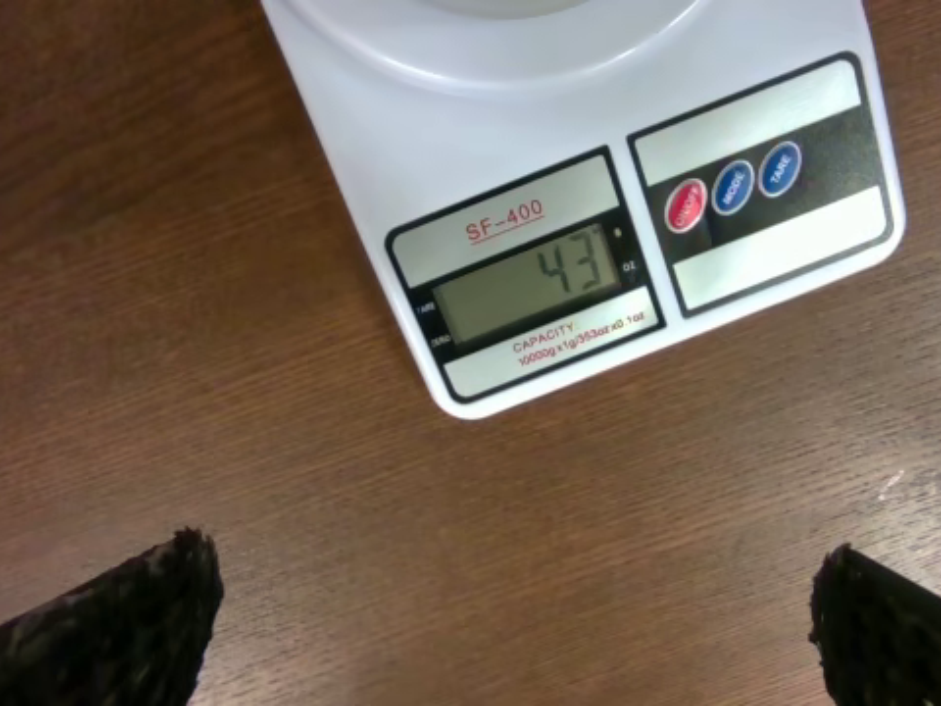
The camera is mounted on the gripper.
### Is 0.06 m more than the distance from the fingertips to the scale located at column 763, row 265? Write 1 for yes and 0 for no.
0

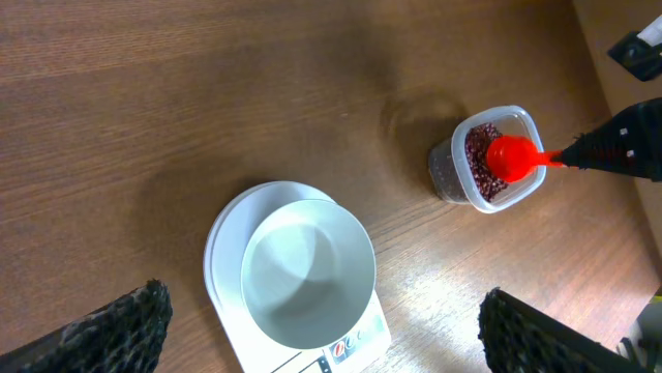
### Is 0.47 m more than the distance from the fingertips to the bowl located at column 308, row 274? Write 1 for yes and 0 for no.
1

